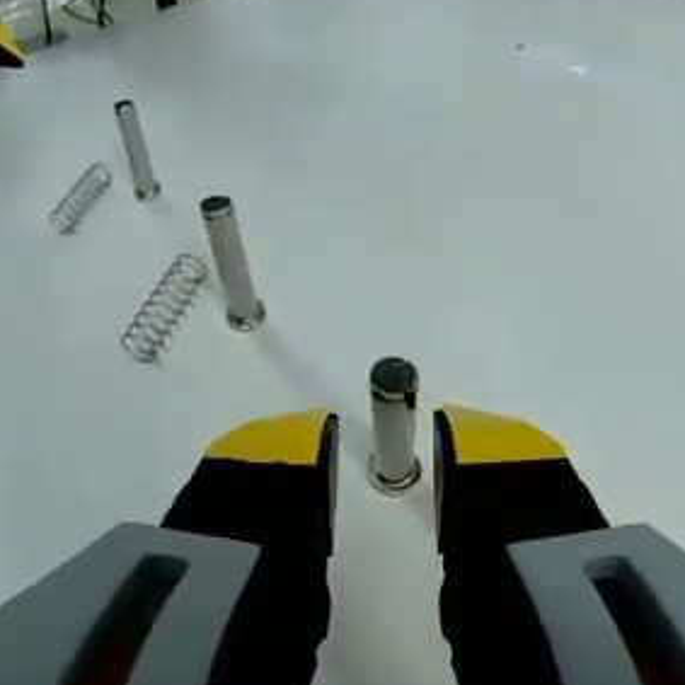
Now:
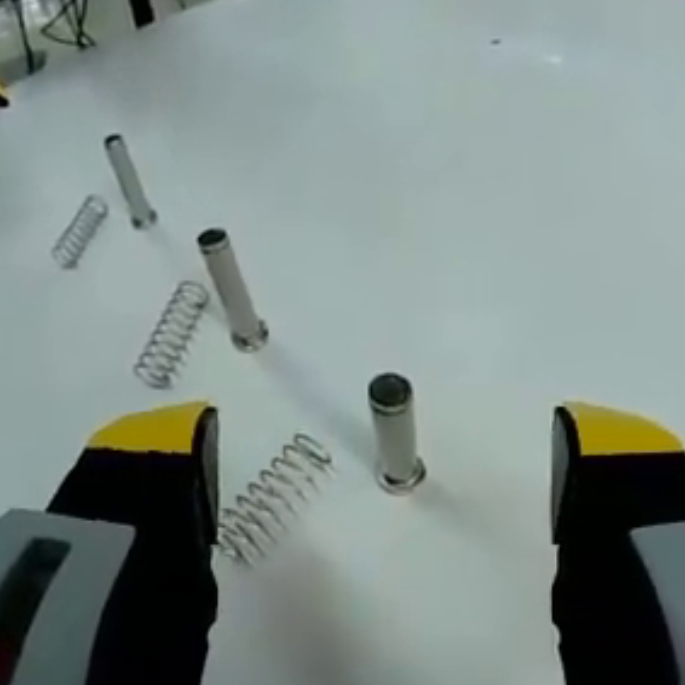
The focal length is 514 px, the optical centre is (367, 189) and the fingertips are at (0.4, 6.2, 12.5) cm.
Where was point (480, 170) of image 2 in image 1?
[497, 170]
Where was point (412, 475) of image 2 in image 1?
[407, 475]
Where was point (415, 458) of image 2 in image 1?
[412, 456]
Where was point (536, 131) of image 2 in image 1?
[555, 137]
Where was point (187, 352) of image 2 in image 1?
[178, 326]
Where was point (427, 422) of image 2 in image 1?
[425, 417]
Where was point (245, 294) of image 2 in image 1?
[245, 271]
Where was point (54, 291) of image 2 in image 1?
[53, 256]
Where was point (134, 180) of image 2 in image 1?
[141, 149]
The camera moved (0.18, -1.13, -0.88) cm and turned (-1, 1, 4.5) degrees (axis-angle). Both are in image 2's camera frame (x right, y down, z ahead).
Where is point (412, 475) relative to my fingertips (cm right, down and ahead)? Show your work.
In image 1: (407, 475)
Lens distortion: too large to triangulate
Depth ≈ 15.1 cm
Right of the camera ≈ 1.5 cm
Down from the camera ≈ 9.5 cm
From the fingertips = (right, down, depth) - fingertips = (1.5, 9.5, 15.1) - (0.4, 6.2, 12.5) = (1.1, 3.3, 2.6) cm
Between the fingers? no
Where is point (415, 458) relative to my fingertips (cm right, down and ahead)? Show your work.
In image 1: (412, 456)
Lens distortion: too large to triangulate
Depth ≈ 14.7 cm
Right of the camera ≈ 1.5 cm
Down from the camera ≈ 8.6 cm
From the fingertips = (right, down, depth) - fingertips = (1.5, 8.6, 14.7) - (0.4, 6.2, 12.5) = (1.1, 2.4, 2.2) cm
Between the fingers? no
